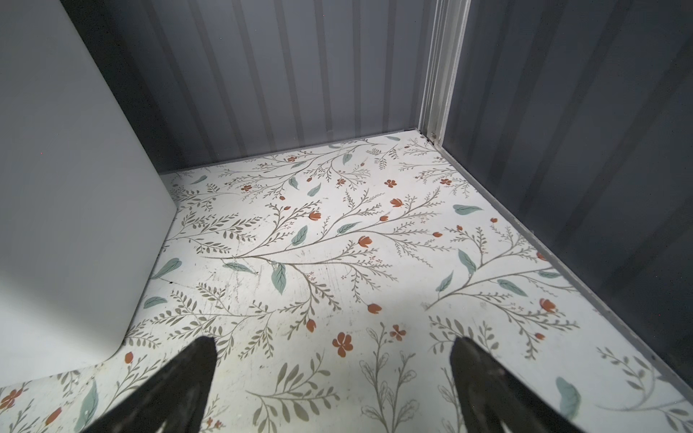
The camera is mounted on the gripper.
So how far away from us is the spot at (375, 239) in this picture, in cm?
27.2
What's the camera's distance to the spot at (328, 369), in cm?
18.5
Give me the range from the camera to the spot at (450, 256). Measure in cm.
24.7
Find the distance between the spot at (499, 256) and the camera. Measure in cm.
24.1
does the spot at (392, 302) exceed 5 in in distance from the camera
yes
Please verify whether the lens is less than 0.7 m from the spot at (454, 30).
yes
